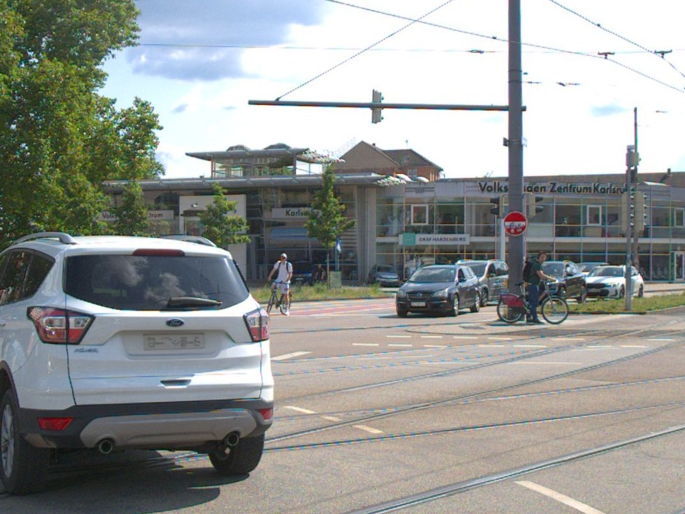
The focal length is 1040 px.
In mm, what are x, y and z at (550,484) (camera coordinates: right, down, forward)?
(1409, 1470, 7221)

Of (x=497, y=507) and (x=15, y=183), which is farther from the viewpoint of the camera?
(x=15, y=183)

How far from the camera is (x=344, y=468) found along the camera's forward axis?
7635 millimetres

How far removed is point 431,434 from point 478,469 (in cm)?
149

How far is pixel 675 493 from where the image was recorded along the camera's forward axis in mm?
7099

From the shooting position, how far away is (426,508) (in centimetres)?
660

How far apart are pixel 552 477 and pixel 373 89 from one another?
22948 millimetres

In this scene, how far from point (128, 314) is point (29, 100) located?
1820 inches

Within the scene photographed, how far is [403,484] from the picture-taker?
721 cm

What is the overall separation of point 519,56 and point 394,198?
168ft

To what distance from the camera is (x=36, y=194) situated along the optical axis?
48.5 m

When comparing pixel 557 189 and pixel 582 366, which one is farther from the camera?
pixel 557 189

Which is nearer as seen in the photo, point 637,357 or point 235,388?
point 235,388

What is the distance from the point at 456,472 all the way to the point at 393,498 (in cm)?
94

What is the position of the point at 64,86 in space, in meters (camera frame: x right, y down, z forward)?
(-13.27, -7.79, 48.85)

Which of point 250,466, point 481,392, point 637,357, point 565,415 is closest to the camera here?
point 250,466

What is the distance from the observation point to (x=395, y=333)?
72.0 feet

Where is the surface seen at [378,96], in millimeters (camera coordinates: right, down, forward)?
(1017, -4347, 29804)

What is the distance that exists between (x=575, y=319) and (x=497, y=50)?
7238 mm

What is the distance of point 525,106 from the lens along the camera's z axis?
90.6 feet

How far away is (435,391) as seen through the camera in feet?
41.1

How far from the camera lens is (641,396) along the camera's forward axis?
39.9 ft

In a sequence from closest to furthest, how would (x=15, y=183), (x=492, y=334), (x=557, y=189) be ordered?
1. (x=492, y=334)
2. (x=15, y=183)
3. (x=557, y=189)
